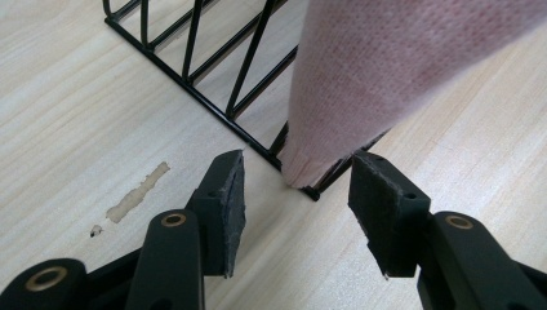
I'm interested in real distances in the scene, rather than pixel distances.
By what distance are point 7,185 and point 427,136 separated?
0.231 meters

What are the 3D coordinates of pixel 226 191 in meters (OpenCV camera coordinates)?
(-0.013, 0.010, 0.077)

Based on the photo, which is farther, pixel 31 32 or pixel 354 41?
pixel 31 32

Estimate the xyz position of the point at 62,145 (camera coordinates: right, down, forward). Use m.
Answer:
(-0.113, -0.005, 0.149)

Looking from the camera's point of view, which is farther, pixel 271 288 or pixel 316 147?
pixel 271 288

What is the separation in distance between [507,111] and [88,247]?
254mm

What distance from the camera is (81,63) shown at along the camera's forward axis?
161mm

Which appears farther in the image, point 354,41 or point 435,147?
point 435,147

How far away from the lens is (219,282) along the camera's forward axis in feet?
0.455

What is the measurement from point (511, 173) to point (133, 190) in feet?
0.710

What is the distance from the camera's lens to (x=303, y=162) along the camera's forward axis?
4.53 inches

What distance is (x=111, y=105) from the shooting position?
0.513 ft

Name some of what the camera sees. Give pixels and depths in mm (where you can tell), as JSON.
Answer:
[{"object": "black wire rack", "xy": [194, 78]}, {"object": "pink knitted cloth", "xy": [387, 71], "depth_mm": 65}]

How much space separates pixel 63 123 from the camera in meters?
0.152

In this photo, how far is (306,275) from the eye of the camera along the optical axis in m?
0.143

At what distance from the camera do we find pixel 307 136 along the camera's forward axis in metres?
0.100

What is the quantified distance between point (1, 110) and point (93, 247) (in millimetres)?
92

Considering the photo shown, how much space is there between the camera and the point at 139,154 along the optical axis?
15.1 centimetres
